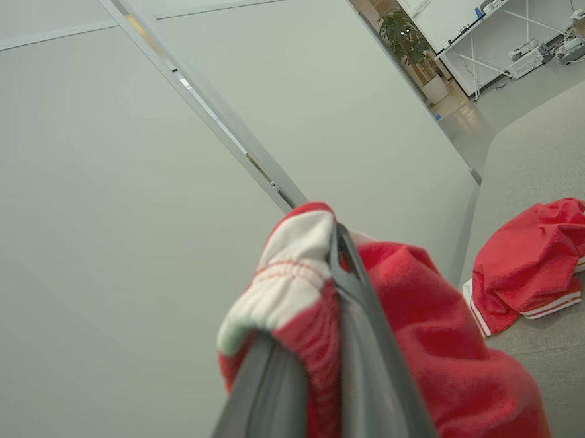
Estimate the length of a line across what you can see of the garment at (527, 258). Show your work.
Real span: about 16.0 cm
Edge pixels: (500, 228), (569, 306)
Span in pixels = sqrt((569 - 500)^2 + (306 - 228)^2) = 104 px
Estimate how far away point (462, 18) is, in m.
3.42
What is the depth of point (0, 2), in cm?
57.3
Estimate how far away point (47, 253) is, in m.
0.46
